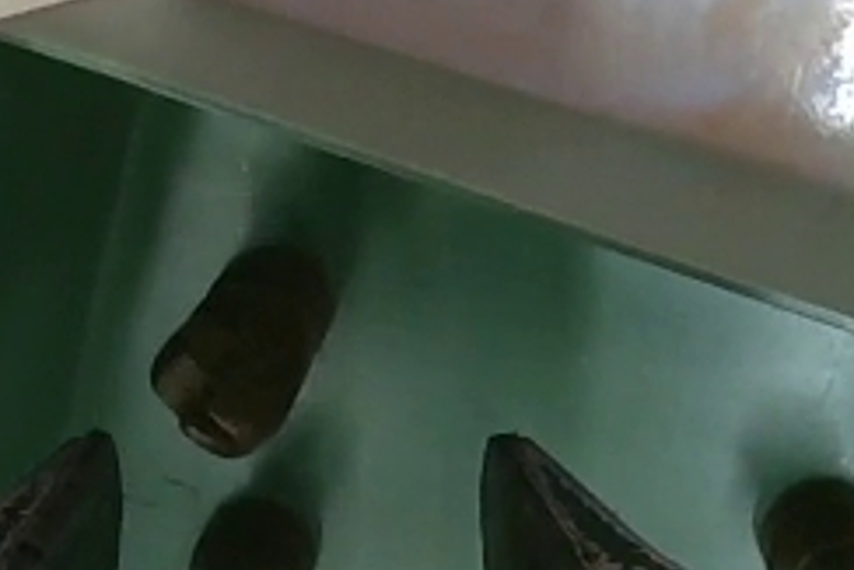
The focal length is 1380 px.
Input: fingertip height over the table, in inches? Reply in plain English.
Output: The drop is 1.8 inches.
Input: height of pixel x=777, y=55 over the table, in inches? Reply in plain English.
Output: Its height is 0.0 inches.
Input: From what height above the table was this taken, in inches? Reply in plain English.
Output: The camera is at 7.0 inches.
